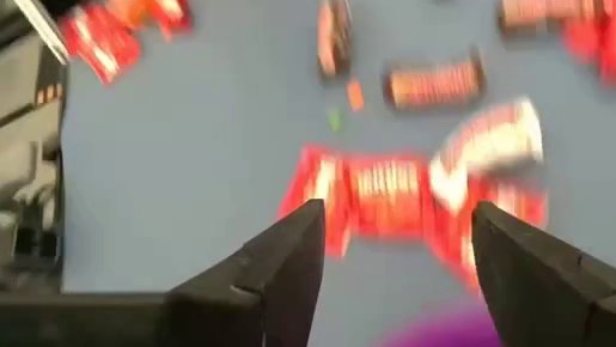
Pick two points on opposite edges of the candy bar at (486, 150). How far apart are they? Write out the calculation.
Real size ≈ 9.8 cm
Endpoints: (430, 185), (537, 120)
Size in the image = √((537 − 430)² + (185 − 120)²) = 125 px
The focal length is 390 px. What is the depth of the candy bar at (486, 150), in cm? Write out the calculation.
Distance from the camera = focal length × real size ÷ size in the image = 390 × 9.8 ÷ 125 = 30.6 cm
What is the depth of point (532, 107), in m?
0.334
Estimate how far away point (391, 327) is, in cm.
29.5
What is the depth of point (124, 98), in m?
0.505
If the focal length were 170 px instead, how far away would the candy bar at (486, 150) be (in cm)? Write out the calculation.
Distance from the camera = focal length × real size ÷ size in the image = 170 × 9.8 ÷ 125 = 13.3 cm
